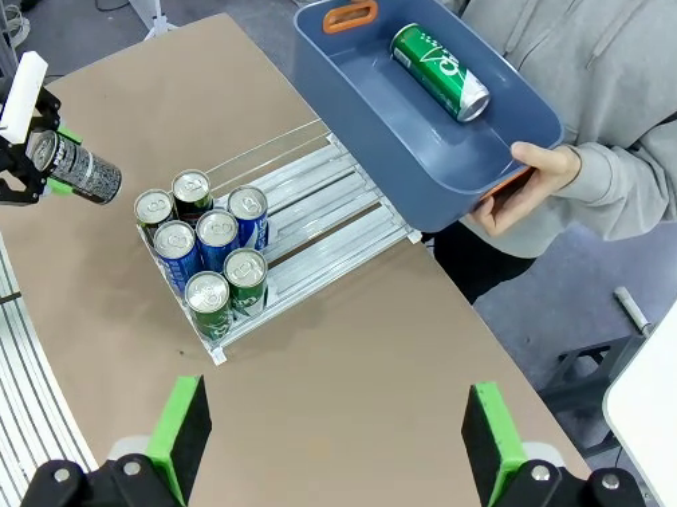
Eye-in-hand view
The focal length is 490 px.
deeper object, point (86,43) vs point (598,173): point (86,43)
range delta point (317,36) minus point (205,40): -0.36 m
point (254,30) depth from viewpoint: 2.15 m
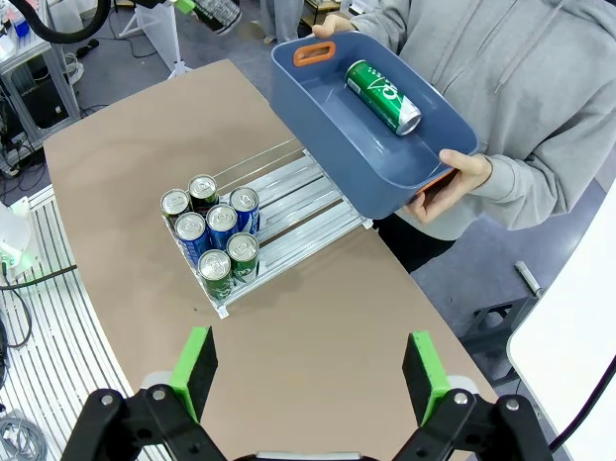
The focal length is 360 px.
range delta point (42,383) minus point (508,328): -0.64 m
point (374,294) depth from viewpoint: 0.71 m
